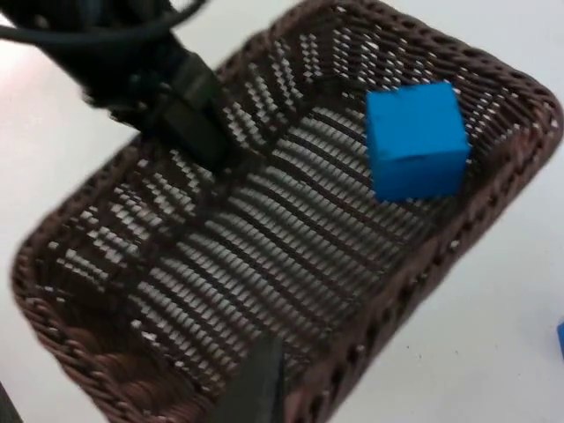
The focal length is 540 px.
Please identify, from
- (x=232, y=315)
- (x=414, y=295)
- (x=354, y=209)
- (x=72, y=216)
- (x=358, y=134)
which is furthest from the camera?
(x=358, y=134)

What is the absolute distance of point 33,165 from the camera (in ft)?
1.721

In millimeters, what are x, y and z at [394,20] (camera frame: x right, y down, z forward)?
(94, -171, 448)

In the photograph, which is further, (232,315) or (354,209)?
(354,209)

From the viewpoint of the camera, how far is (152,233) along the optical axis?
1.487ft

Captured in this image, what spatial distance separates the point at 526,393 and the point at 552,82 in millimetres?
330

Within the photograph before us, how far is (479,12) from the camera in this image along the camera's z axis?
616mm

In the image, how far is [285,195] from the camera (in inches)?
19.00

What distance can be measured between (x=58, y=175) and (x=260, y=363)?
0.473 meters

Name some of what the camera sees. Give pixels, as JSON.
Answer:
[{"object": "basket", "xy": [98, 229]}, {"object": "blue cube", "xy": [416, 140]}]

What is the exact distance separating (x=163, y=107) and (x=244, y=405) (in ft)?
0.829

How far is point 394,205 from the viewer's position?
1.536 feet

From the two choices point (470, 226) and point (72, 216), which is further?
point (72, 216)

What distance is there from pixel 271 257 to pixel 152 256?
10.1 centimetres

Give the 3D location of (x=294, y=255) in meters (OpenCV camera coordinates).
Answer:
(0.012, 0.024, 0.452)

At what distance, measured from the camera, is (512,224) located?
477mm

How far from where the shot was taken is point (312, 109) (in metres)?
0.522

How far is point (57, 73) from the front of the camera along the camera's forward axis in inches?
23.08
